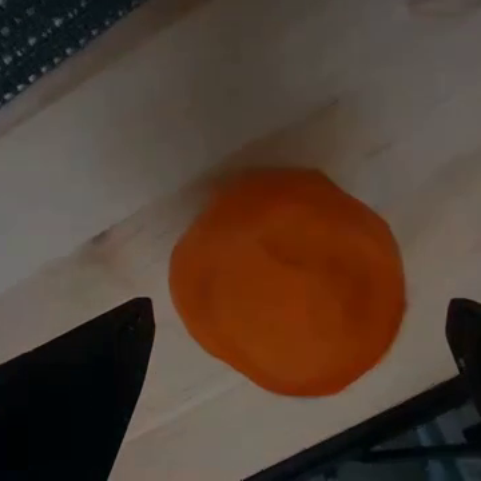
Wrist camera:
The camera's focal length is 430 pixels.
Figure out the distance from the fingertips to the orange at (289, 279).
Answer: 0.4 in
